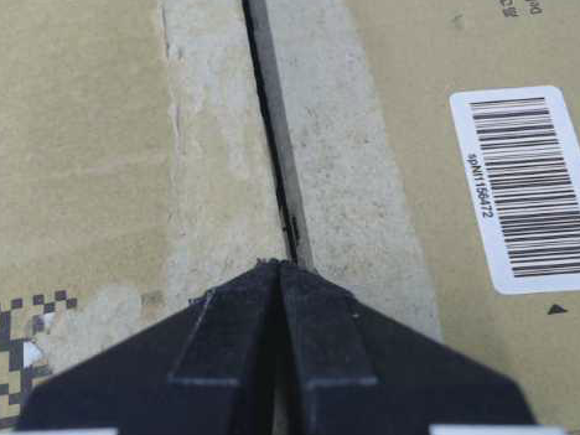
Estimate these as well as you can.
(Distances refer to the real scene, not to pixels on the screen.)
The segment joining the spot at [511, 405] and the spot at [135, 76] has a length of 0.147 meters.
The barcode label at [528, 185] is at a depth of 0.184 meters.
The straight-line distance between the spot at [517, 96] and the barcode label at [528, 185] is 0.026 meters.
Between the spot at [9, 84] and the spot at [511, 405], the more distant from the lens is the spot at [9, 84].
For the spot at [337, 218] versus the spot at [72, 6], the deeper object is the spot at [72, 6].
From the viewpoint of this photo, the spot at [135, 76] is 0.208 meters away.
The camera's distance to the spot at [517, 96] comes out to 0.198 meters.
The picture puts the spot at [98, 160] at a depth of 0.194 meters.
